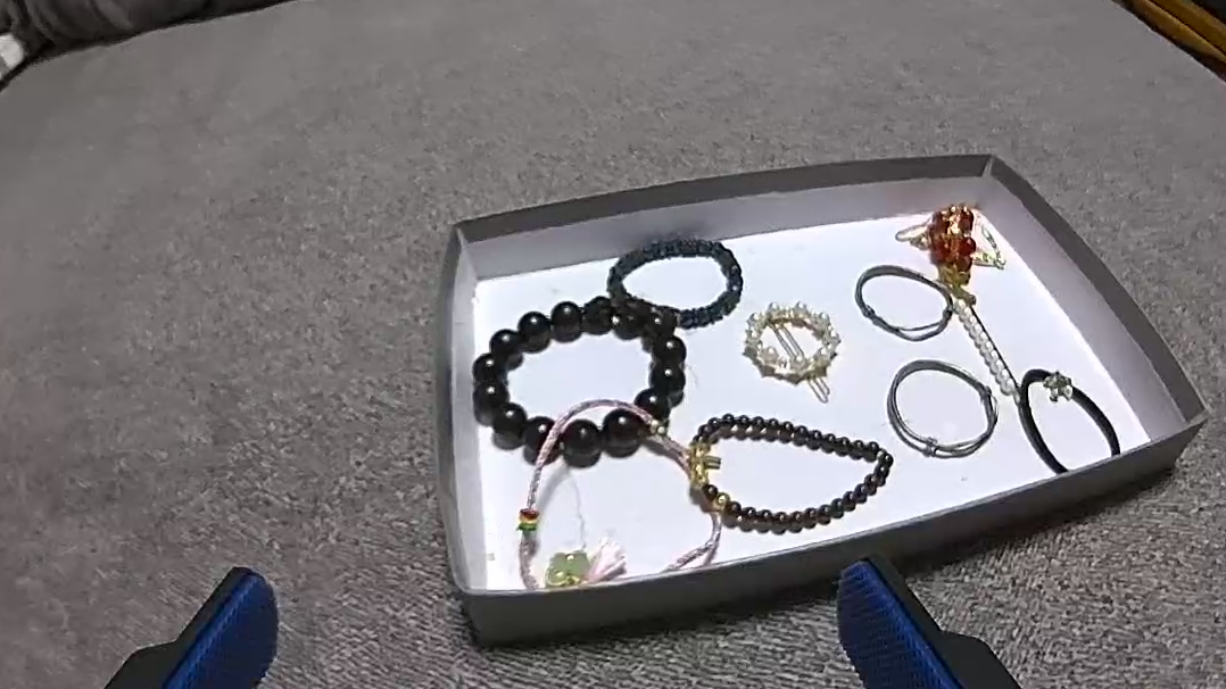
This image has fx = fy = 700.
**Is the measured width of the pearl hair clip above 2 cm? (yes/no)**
yes

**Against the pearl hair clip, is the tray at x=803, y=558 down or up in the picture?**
down

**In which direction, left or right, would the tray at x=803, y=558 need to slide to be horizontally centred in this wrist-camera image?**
left

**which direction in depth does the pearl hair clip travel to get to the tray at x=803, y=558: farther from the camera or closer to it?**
closer

